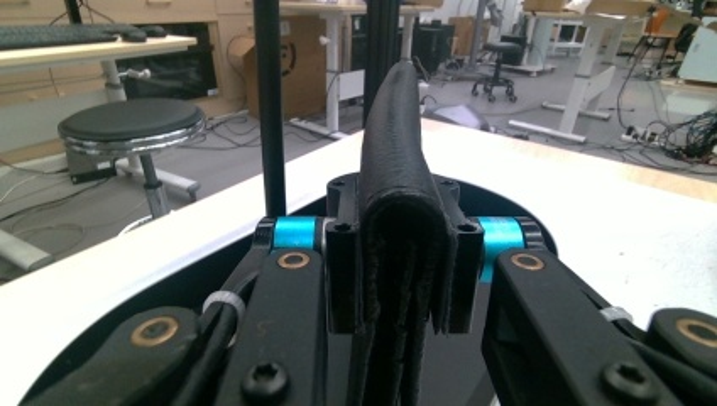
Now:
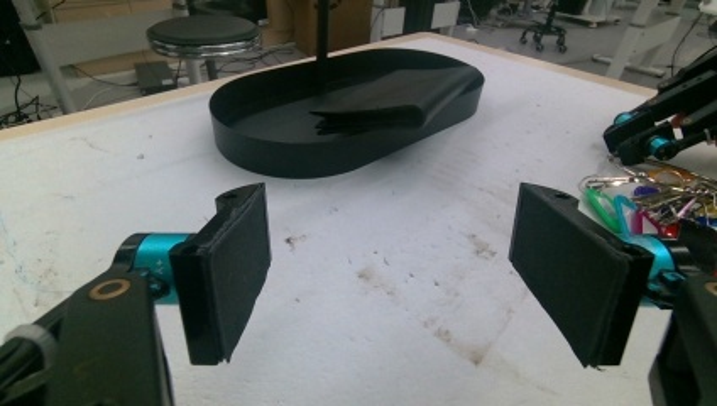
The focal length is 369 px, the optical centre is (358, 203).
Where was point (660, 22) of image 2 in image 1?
[601, 72]
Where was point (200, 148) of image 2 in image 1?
out of view
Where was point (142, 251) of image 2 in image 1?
on the gripper
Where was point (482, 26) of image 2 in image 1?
[433, 80]
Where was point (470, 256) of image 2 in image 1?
out of view
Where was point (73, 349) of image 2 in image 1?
on the gripper
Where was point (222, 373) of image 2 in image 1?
out of view
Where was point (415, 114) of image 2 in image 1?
out of view
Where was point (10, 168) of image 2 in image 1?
out of view
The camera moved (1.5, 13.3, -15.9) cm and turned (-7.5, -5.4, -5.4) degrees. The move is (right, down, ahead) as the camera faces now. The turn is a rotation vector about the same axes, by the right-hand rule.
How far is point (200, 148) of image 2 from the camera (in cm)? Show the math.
Same point in image 1: out of view, so can't triangulate
Depth by eye ~ 30.1 cm
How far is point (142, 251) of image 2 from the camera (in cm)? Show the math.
Same point in image 1: it moves with the camera, so can't triangulate
Depth by eye ~ 8.0 cm
